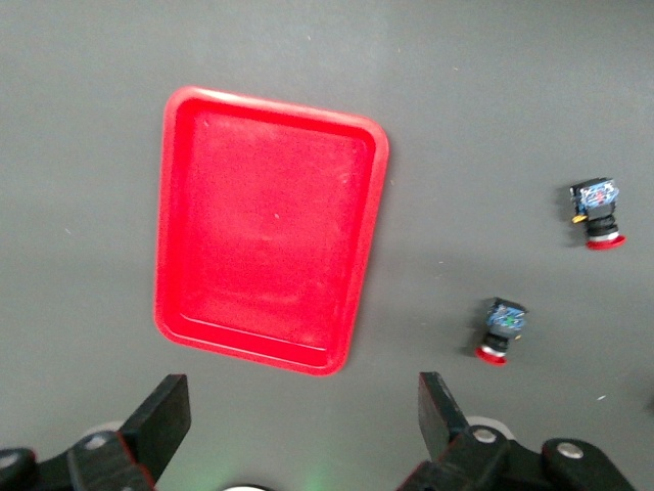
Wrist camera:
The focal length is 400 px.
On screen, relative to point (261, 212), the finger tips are lower.
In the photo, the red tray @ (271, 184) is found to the left of the gripper.
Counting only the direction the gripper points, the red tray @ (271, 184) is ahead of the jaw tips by 0.344 metres.
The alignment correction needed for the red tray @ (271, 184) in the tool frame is 0.064 metres left and 0.114 metres up.
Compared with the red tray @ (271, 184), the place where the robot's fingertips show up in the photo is lower.
